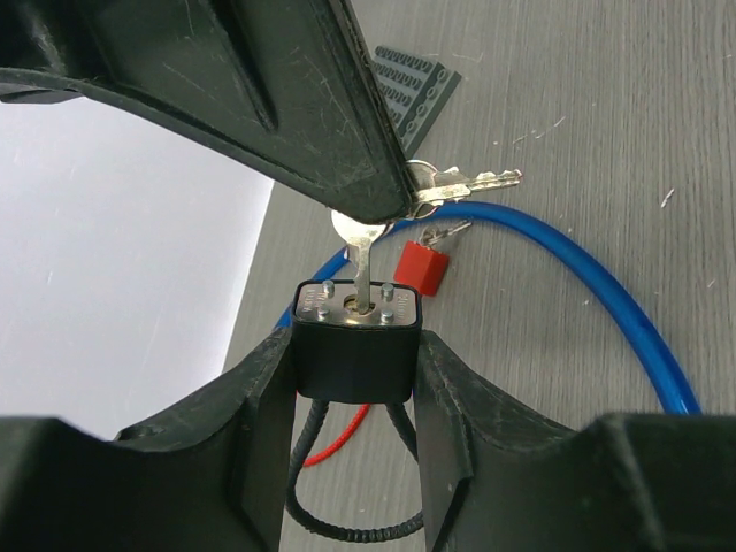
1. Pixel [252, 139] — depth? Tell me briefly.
Seen from the camera, pixel [252, 139] lies at a depth of 4.6 inches.
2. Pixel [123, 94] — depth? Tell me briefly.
Seen from the camera, pixel [123, 94] lies at a depth of 4.4 inches.
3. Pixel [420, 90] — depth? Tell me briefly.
Seen from the camera, pixel [420, 90] lies at a depth of 16.7 inches.
